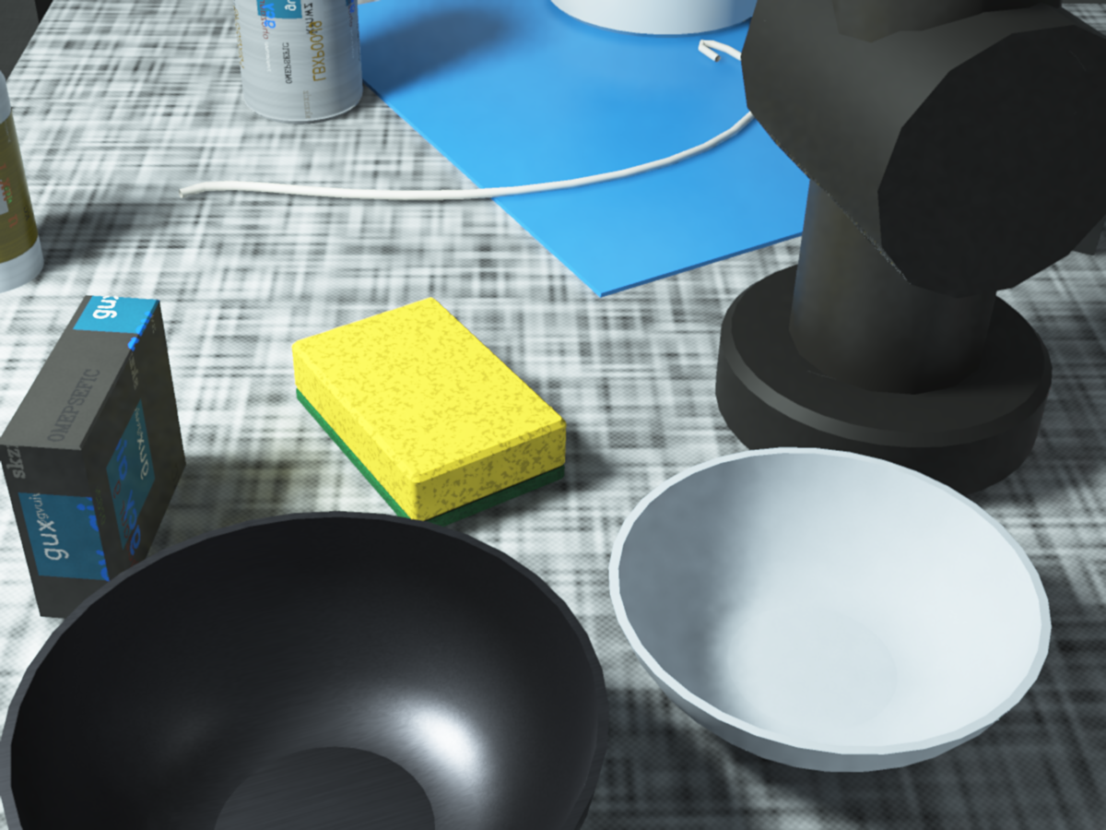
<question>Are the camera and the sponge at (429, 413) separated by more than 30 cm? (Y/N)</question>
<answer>Y</answer>
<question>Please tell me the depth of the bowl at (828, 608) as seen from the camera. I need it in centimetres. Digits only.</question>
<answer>53.4</answer>
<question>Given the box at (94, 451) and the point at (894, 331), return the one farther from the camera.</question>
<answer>point at (894, 331)</answer>
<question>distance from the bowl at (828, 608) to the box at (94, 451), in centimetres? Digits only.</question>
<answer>25.5</answer>
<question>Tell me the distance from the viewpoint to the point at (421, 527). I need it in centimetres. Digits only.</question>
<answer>48.0</answer>
